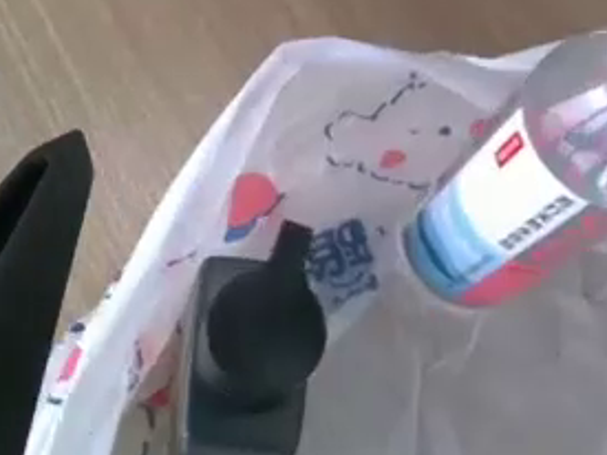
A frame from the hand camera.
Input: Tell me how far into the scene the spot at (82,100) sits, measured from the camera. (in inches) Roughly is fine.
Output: It's about 13 in away.
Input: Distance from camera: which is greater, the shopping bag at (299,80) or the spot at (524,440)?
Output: the spot at (524,440)
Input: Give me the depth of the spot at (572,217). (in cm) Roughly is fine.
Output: 21 cm.
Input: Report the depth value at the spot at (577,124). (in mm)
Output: Roughly 186 mm.
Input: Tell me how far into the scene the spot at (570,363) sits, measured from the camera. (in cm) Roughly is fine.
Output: Approximately 32 cm.
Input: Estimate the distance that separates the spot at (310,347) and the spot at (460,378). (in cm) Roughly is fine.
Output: Around 14 cm.
